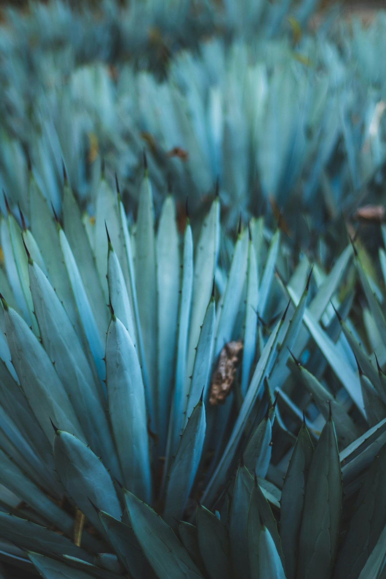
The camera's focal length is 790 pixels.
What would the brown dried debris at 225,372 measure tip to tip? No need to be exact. 8 cm
